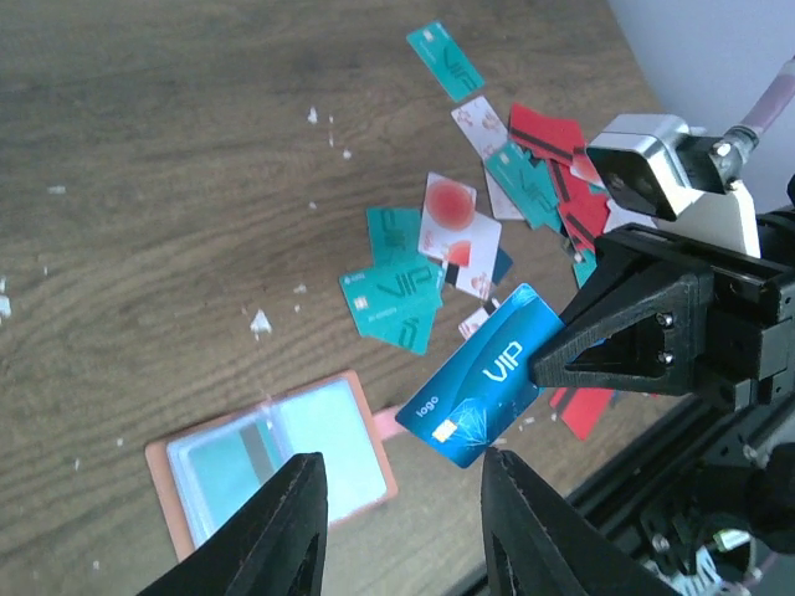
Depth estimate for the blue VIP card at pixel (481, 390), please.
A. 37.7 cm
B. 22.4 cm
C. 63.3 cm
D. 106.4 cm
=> B.
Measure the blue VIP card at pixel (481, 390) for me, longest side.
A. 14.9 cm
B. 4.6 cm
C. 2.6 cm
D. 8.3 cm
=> D.
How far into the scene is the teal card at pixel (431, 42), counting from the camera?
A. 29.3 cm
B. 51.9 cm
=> B.
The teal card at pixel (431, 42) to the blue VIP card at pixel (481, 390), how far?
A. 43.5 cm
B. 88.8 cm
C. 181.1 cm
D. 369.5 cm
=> A.
